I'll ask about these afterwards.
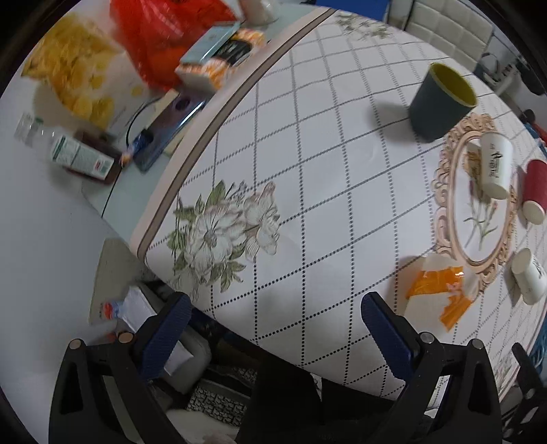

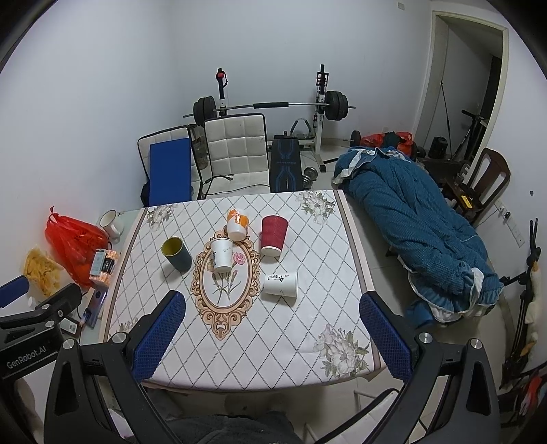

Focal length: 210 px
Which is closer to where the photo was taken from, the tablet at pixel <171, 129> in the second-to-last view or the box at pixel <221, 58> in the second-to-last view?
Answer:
The box
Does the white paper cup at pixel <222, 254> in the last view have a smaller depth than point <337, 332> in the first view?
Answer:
No
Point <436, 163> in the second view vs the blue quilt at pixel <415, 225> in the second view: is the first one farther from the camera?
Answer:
Yes
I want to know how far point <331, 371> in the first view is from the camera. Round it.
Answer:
22 centimeters
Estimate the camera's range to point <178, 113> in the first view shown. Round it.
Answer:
29 centimeters
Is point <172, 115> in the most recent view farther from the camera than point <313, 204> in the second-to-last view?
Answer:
Yes
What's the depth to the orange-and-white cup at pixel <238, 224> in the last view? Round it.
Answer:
68 centimeters
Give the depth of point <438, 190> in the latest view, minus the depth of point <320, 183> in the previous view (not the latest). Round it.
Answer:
107 centimeters
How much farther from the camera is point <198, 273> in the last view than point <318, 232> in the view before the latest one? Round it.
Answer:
40 centimeters
